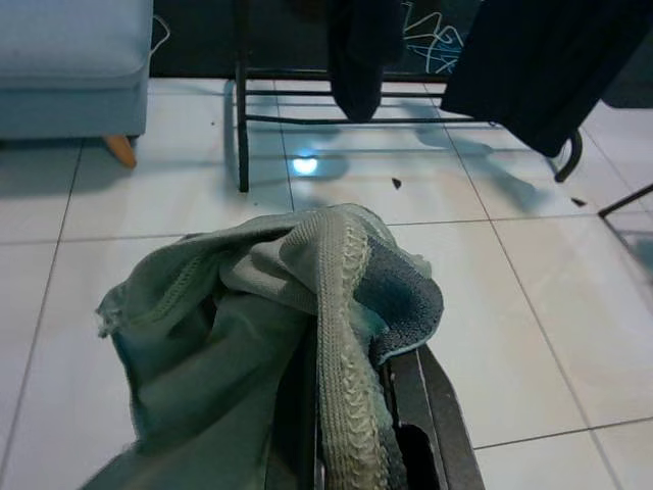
Give me the range from the camera to the grey-green garment at (277, 348). I need it in inches. Just the number.

4.4

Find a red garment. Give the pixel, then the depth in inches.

not in view

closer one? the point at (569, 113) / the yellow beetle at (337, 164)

no yellow beetle visible

Where along the depth axis is the point at (403, 377), counting from the camera? I need it in inches. Just the number.

2.9

From where this photo was taken, how far away is the point at (608, 436)? I need it in inches. Just the number.

32.9

